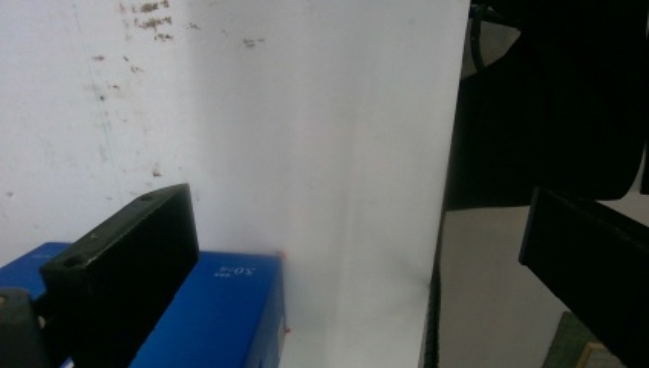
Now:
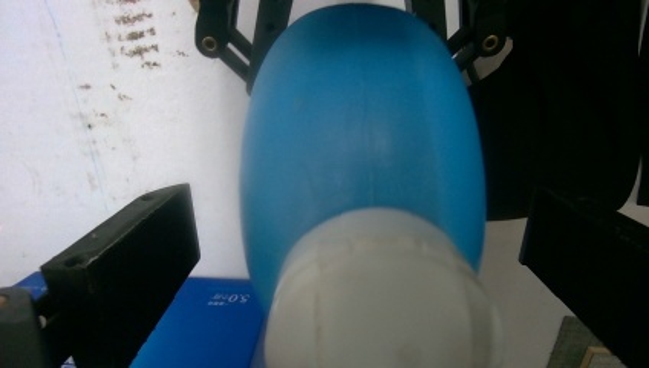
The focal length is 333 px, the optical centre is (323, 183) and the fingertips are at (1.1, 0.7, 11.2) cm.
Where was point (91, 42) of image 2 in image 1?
[105, 13]
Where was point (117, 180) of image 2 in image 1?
[127, 152]
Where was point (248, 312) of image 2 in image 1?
[254, 285]
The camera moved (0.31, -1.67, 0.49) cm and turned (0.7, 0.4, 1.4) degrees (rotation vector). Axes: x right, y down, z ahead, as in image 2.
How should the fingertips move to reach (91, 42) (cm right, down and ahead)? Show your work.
Match in image 1: (105, 13)
Lens distortion: small
Without the rotation = (105, 13) rotated by (-0.7, -0.4, -1.4) degrees = (99, 23)
Shift in y = 23 − 42 = -19 px
Pixels from centre = 23 − 183 = -160 px
Depth = (focal length × move down − pixels from centre × move ahead) ÷ shift = (333 × (-1.67) − (-160) × 0.49) ÷ (-19) = (-556.11 − (-78.4)) ÷ (-19) = -477.71 ÷ (-19) = 25.1 cm
Right of the camera ≈ -17.7 cm
Down from the camera ≈ -10.8 cm
From the fingertips = (right, down, depth) − fingertips = (-17.7, -10.8, 25.1) − (1.1, 0.7, 11.2) = (-18.8, -11.5, 13.9) cm
Between the fingers? no
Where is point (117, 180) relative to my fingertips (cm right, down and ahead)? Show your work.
Match in image 1: (127, 152)
Lens distortion: small
Without the rotation = (127, 152) rotated by (-0.7, -0.4, -1.4) degrees = (123, 161)
Shift in y = 161 − 180 = -19 px
Pixels from centre = 161 − 183 = -22 px
Depth = (focal length × move down − pixels from centre × move ahead) ÷ shift = (333 × (-1.67) − (-22) × 0.49) ÷ (-19) = (-556.11 − (-10.78)) ÷ (-19) = -545.33 ÷ (-19) = 28.7 cm
Right of the camera ≈ -18.0 cm
Down from the camera ≈ -0.3 cm
From the fingertips = (right, down, depth) − fingertips = (-18.0, -0.3, 28.7) − (1.1, 0.7, 11.2) = (-19.1, -1.0, 17.5) cm
Between the fingers? no
